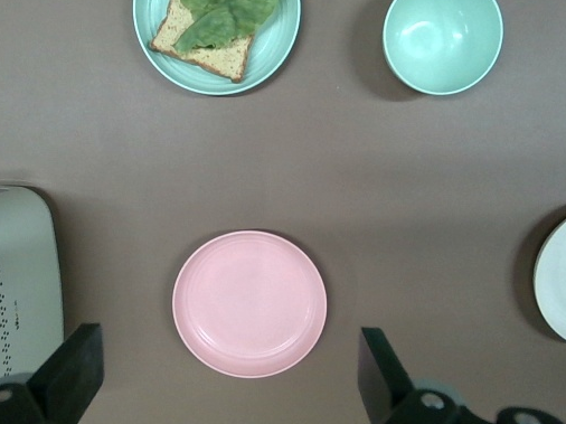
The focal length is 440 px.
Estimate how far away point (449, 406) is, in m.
0.102
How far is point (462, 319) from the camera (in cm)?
57.8
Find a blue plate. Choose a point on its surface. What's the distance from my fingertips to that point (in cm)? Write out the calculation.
Where the fingertips would meet: at (231, 351), depth ≈ 16.4 cm
Blue plate: at (275, 37), depth ≈ 52.6 cm
Ahead = object depth - fingertip depth = 52.6 - 16.4 = 36.2 cm
Right of the fingertips ≈ 3.1 cm
Down from the fingertips ≈ -24.4 cm
Straight-line distance = √(ahead² + right² + down²) = √(36.2² + 3.1² + (-24.4)²) = 43.8 cm
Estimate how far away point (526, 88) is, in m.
0.541
